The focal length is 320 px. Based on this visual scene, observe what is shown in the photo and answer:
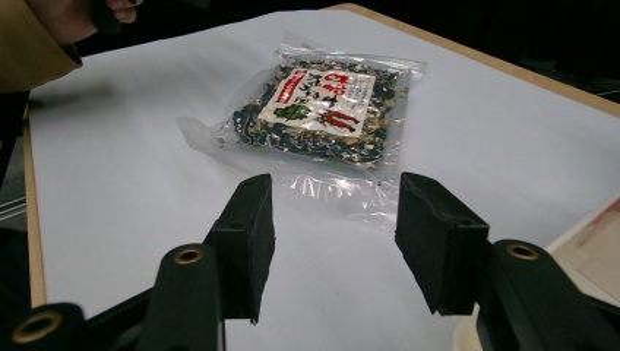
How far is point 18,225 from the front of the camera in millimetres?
1089

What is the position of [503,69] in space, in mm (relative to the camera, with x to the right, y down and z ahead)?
(250, -137, 407)

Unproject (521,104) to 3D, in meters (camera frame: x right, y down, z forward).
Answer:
(0.232, -0.078, 0.346)

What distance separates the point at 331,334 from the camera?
18.1cm

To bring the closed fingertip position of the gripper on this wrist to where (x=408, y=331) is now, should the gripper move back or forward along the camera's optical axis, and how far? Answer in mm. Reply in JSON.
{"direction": "forward", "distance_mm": 69}

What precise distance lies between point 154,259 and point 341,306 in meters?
0.131

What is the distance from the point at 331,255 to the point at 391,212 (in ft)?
0.190

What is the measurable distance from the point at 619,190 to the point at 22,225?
150.3cm

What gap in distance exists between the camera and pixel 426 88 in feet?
1.225

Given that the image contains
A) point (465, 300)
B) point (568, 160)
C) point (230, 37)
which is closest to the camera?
point (465, 300)

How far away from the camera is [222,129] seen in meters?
0.298

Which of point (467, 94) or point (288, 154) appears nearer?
point (288, 154)

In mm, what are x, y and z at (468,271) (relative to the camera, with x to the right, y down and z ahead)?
(37, 22, 73)

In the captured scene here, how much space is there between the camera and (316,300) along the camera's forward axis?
0.642 ft

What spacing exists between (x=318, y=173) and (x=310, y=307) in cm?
10.2

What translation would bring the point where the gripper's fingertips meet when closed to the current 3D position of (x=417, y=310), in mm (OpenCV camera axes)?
(56, 74, 77)

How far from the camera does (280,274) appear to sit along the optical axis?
8.23 inches

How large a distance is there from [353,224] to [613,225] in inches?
5.90

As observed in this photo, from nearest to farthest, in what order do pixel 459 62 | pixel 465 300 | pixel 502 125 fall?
pixel 465 300 → pixel 502 125 → pixel 459 62

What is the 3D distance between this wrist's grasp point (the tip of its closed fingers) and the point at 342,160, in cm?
15.9

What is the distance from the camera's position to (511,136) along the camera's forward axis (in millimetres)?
307

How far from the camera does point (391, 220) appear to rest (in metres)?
0.236

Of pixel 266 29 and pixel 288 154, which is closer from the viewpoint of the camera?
pixel 288 154

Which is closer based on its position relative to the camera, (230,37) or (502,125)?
(502,125)

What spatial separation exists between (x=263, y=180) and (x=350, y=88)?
27.5 centimetres

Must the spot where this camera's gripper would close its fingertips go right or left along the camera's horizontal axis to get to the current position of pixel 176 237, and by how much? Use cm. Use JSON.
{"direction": "left", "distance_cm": 10.6}

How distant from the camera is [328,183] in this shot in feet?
0.830
